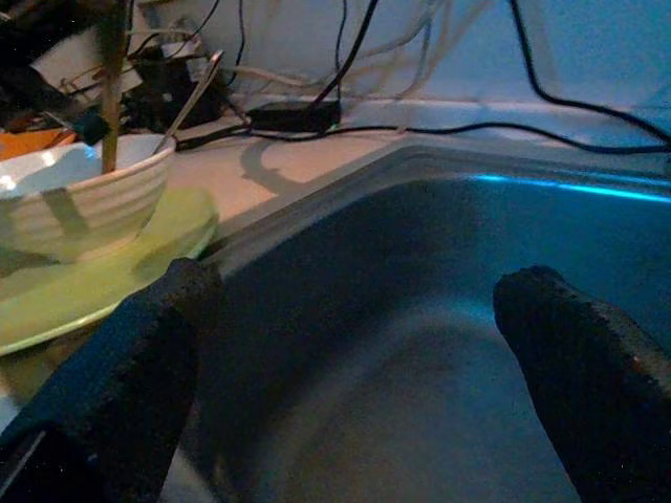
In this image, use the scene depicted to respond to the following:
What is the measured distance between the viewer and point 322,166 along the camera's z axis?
1.494ft

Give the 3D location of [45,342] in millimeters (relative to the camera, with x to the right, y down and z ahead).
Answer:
(-145, 49, 212)

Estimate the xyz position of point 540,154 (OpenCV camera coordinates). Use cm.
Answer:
(19.8, -8.6, 40.0)

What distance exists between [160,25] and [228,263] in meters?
0.713

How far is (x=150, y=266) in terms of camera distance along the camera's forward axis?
0.876ft

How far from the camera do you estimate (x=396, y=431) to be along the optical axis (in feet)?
1.150

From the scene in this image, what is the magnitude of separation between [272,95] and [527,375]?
0.648 meters

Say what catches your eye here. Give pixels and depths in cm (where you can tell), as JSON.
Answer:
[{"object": "stick-like utensil", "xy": [108, 88]}, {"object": "spoon handle", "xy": [194, 93]}, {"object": "bowl", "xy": [78, 204], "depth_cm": 23.9}]

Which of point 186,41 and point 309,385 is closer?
point 309,385

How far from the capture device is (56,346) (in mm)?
213

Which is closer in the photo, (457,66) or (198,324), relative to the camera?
(198,324)

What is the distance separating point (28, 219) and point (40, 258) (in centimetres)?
7.4

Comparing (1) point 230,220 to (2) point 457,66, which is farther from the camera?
(2) point 457,66

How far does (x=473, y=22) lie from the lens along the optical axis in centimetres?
42.2

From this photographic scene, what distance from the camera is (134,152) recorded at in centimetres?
33.1

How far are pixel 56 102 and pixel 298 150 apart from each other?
31.3 centimetres

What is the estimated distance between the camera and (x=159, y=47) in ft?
2.232

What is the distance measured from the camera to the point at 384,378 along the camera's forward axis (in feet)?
1.296
